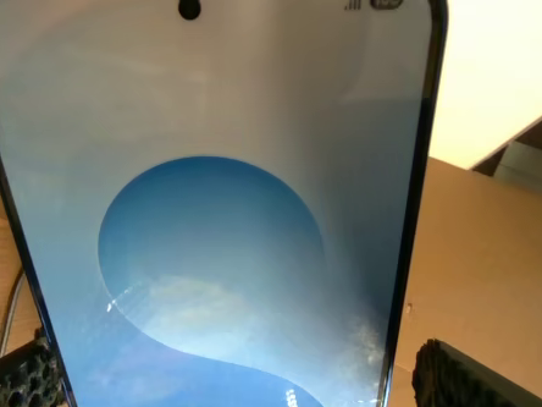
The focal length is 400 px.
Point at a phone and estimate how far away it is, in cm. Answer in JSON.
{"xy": [208, 126], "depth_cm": 6.8}
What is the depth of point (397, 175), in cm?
6.9
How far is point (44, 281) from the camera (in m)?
0.083
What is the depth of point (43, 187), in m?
0.074
